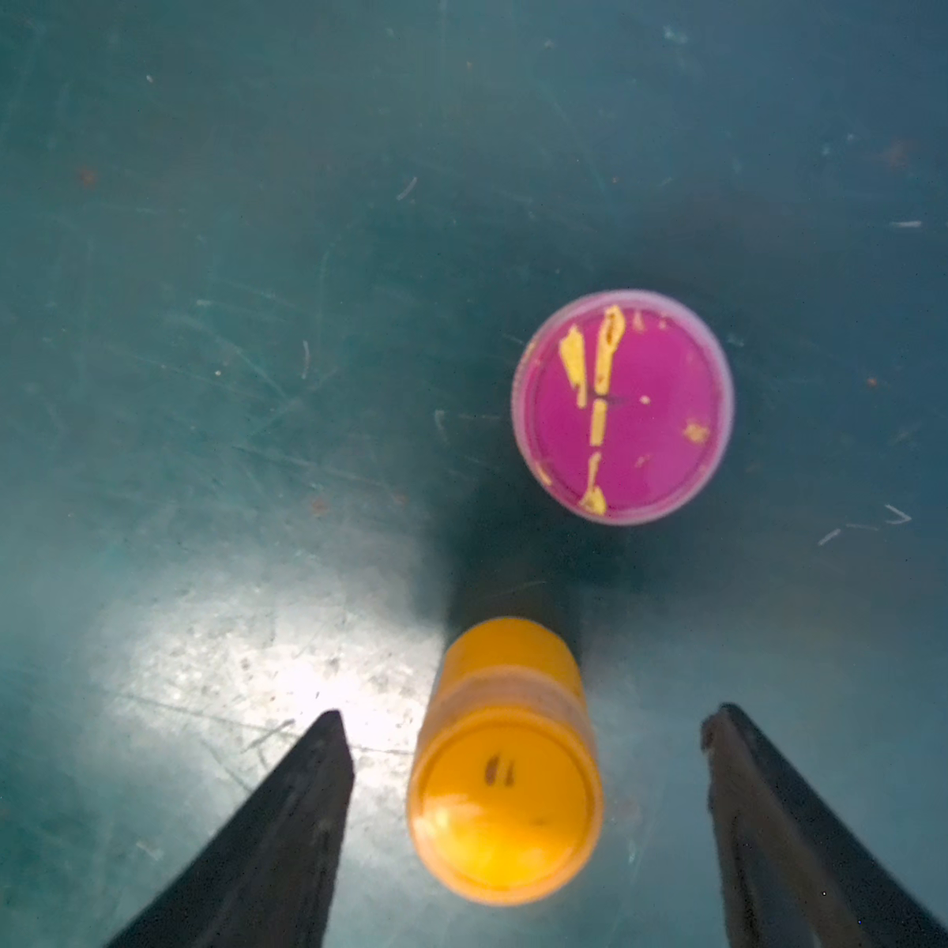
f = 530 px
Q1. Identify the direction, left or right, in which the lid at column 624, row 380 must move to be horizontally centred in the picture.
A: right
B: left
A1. B

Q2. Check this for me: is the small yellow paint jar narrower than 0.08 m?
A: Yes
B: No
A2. A

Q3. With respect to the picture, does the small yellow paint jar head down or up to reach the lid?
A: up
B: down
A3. A

